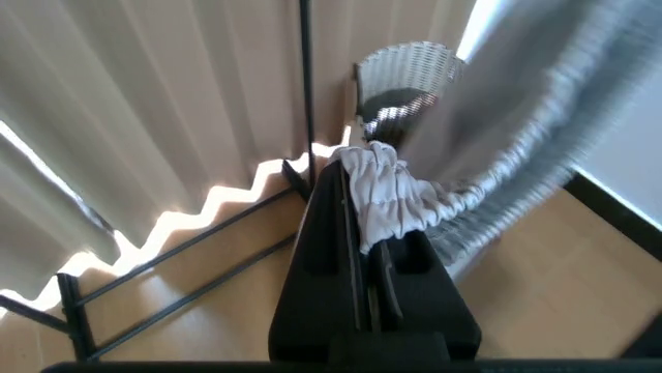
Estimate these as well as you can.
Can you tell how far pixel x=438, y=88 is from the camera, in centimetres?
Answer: 102.6 centimetres
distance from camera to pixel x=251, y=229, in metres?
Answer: 1.102 metres
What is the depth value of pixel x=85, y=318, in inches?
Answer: 36.6 inches
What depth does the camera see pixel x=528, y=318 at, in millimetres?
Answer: 951 millimetres
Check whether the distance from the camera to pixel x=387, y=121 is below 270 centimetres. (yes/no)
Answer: Yes
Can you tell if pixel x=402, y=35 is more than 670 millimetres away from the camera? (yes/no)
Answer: Yes
